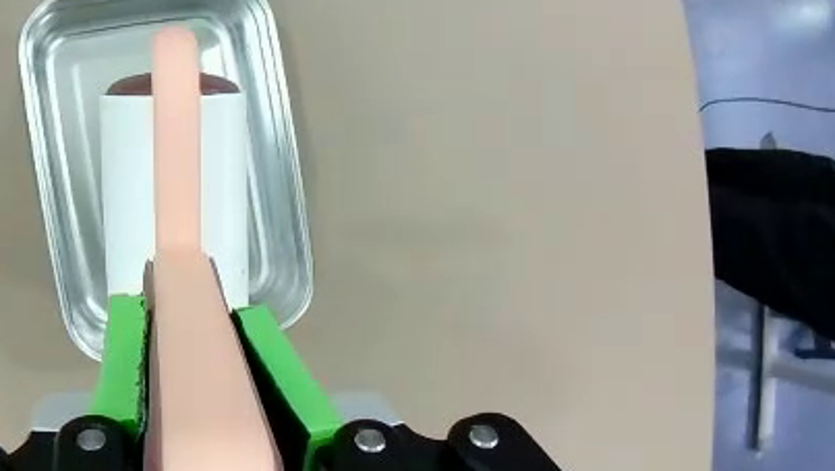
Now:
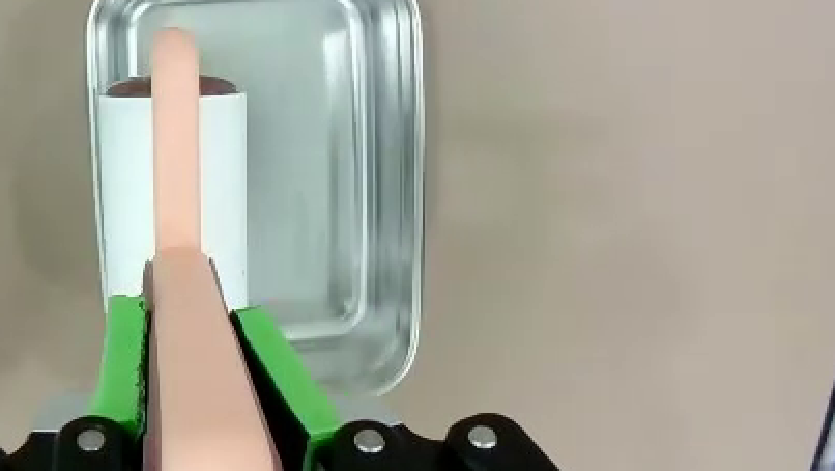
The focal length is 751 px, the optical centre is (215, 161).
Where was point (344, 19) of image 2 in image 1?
[217, 38]
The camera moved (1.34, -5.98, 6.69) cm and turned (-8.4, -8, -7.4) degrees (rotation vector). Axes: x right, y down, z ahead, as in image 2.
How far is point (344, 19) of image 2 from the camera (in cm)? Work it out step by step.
In image 1: (217, 38)
Lens distortion: small
Corrected for the turn = (217, 38) rotated by (8.4, 8, 7.4) degrees = (349, -72)
Disparity in y = -72 - 19 = -91 px
Pixels from centre = -72 - 161 = -233 px
Depth = (focal length * move down - pixels from centre * move ahead) / disparity = (751 * (-5.98) - (-233) * 6.69) / (-91) = (-4490.98 - (-1558.77)) / (-91) = -2932.21 / (-91) = 32.2 cm
